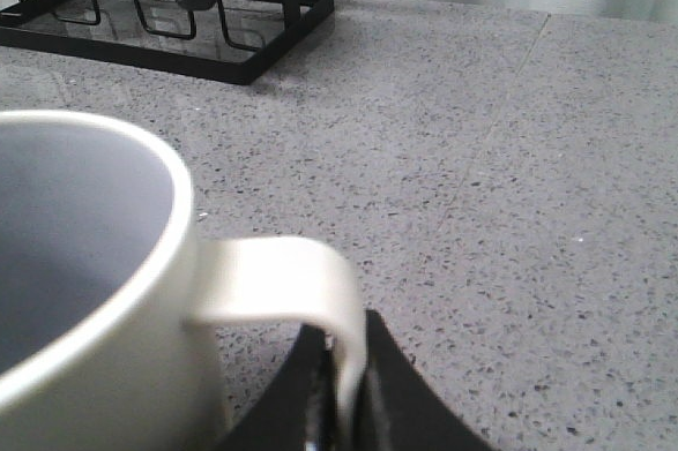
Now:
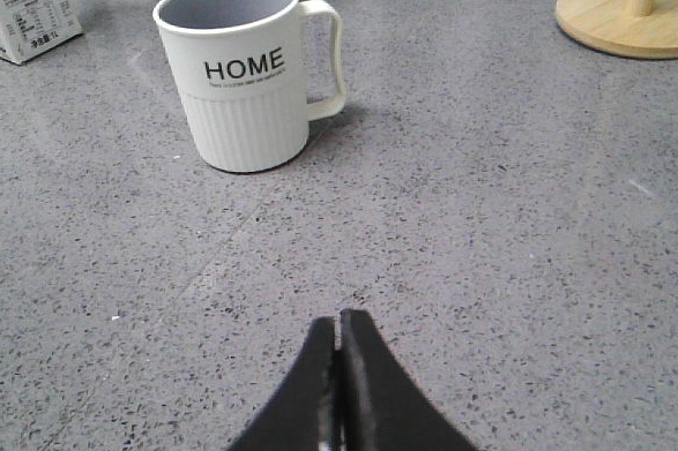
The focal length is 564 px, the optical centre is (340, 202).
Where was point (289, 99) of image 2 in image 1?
out of view
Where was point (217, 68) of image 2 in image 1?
out of view
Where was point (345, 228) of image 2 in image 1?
out of view
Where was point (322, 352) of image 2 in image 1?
on the gripper
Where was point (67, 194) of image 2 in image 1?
out of view
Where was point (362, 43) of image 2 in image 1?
[382, 185]
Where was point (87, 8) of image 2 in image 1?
out of view
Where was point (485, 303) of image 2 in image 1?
out of view
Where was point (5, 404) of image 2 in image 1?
out of view
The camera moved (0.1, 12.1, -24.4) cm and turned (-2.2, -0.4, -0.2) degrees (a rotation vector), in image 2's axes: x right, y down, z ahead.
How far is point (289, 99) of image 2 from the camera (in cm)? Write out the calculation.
In image 1: out of view, so can't triangulate
Depth ~ 32.9 cm
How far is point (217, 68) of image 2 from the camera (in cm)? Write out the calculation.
In image 1: out of view, so can't triangulate
Depth ~ 29.5 cm
